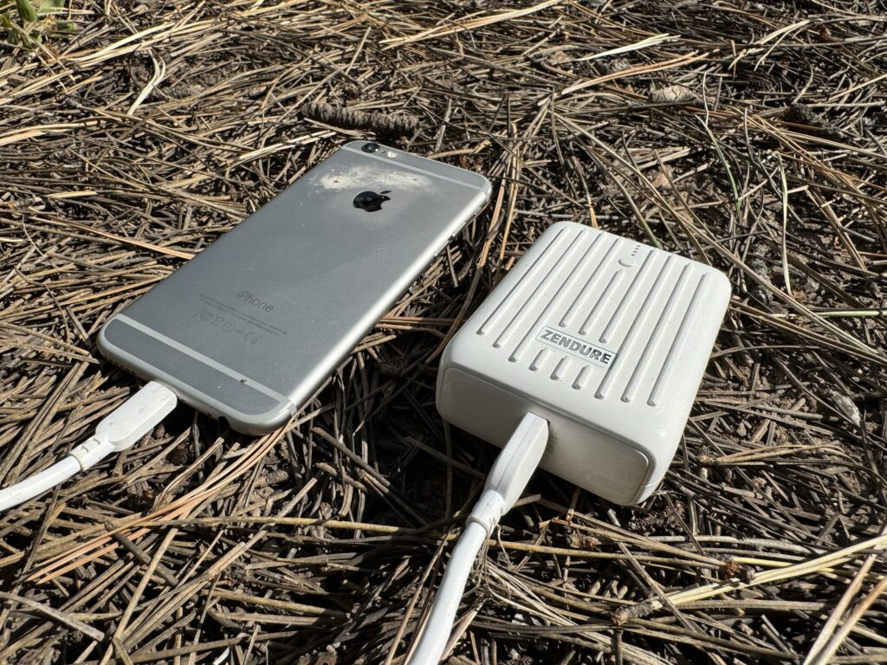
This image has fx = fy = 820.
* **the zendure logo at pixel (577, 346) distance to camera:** 201 mm
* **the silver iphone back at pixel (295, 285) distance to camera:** 240 mm
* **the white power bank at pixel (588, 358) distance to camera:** 199 mm
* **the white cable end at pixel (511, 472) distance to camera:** 185 mm
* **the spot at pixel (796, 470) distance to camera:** 220 mm
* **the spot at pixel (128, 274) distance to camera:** 259 mm
